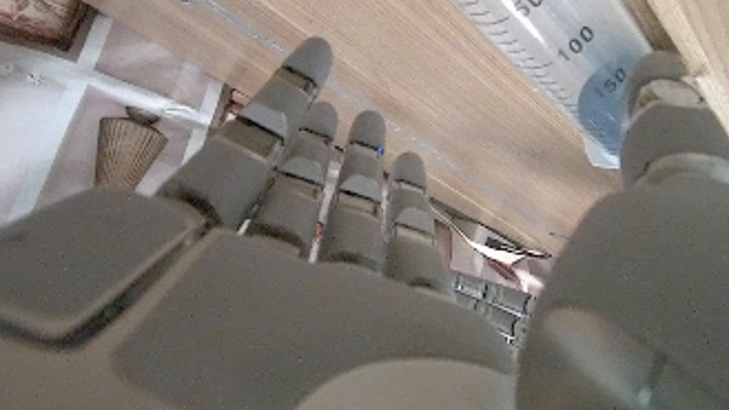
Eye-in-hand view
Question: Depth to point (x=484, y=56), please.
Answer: 30.7cm

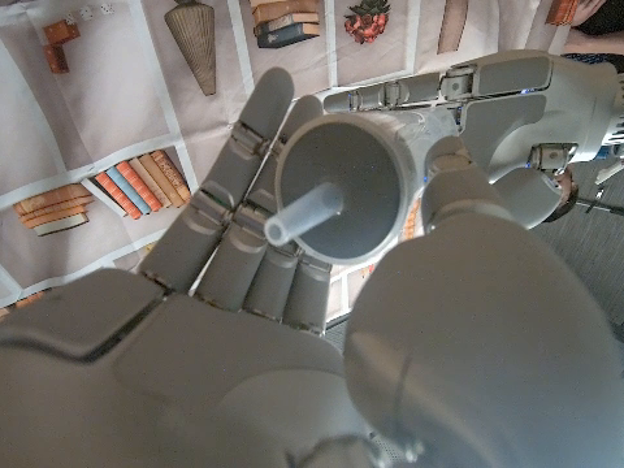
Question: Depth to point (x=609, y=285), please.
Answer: 162.2cm

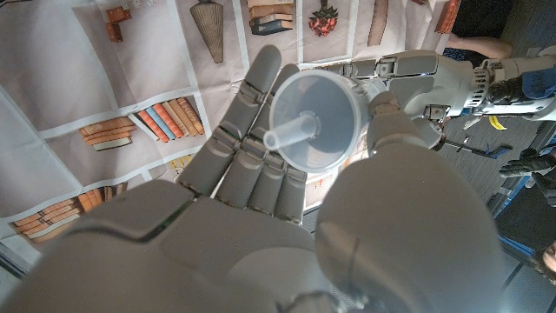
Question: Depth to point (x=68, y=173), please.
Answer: 50.1cm

